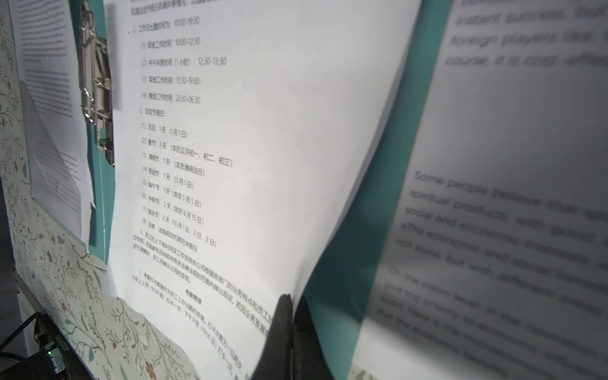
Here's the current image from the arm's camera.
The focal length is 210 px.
[INFO] Image up/down needed from the gripper's centerline for the titled sheet at (x=262, y=131): Up.
[INFO] remaining gripper advance to the titled sheet at (x=262, y=131): 4 cm.
[INFO] L/R of the titled sheet at (x=262, y=131) w.r.t. gripper: Left.
